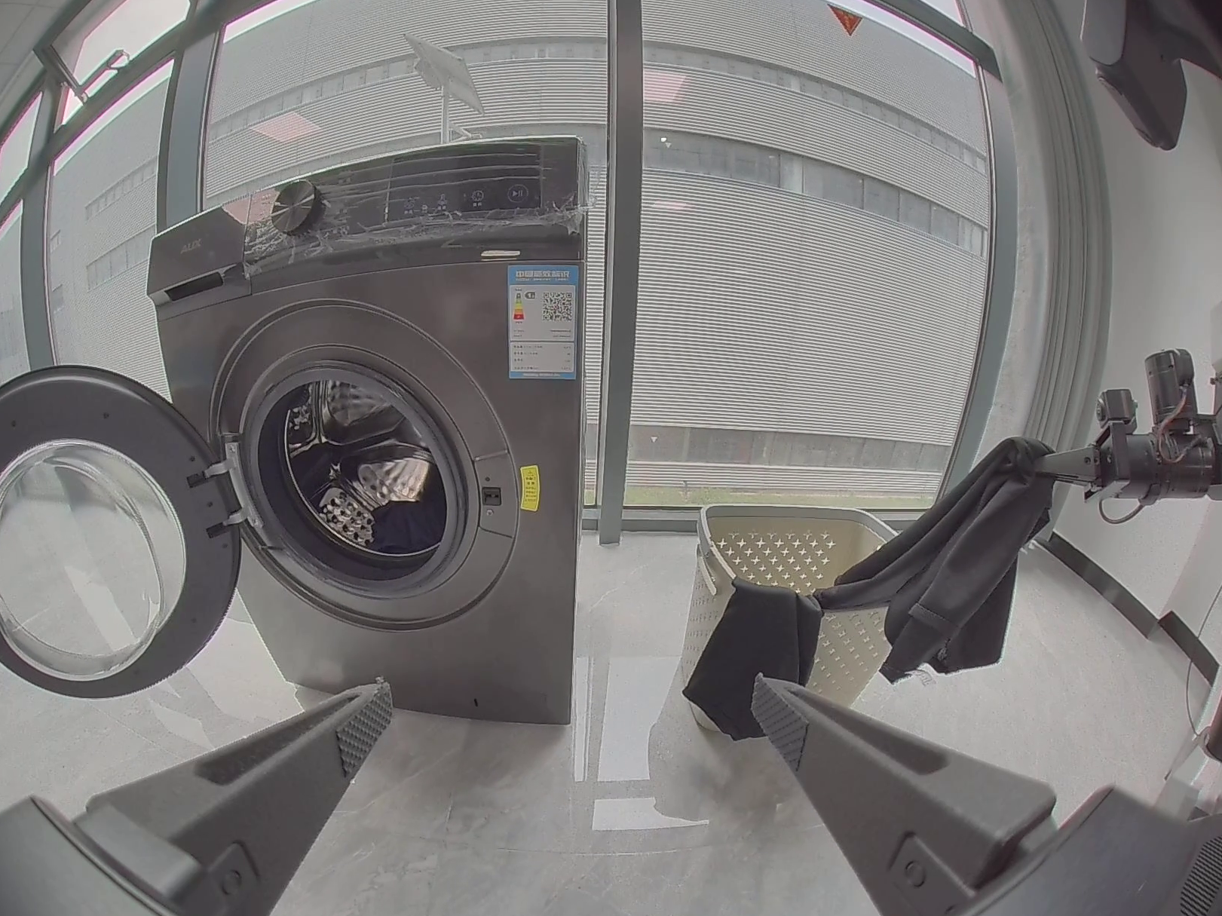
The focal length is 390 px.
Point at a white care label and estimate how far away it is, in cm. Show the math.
Position in the image: (542, 312)
Edges: (543, 266), (543, 378)
Size in pixels = 378 − 266 = 112 px
True size ≈ 10.7 cm
Distance from the camera = focal length × true size ÷ size in pixels = 390 × 10.7 ÷ 112 = 37.3 cm
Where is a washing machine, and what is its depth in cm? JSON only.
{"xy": [381, 457], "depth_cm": 57.5}
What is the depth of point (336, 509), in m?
0.601
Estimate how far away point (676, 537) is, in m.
1.253
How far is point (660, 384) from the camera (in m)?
1.153
